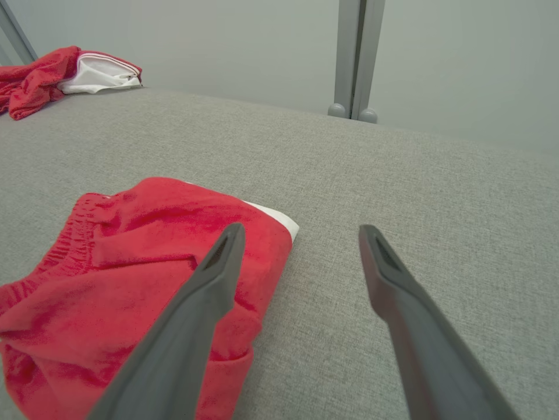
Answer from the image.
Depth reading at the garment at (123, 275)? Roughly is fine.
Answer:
142 mm
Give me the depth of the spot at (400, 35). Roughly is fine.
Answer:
505 mm
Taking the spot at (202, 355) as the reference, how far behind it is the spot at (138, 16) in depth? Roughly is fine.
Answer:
607 mm
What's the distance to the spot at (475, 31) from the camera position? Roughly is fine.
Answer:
456 mm
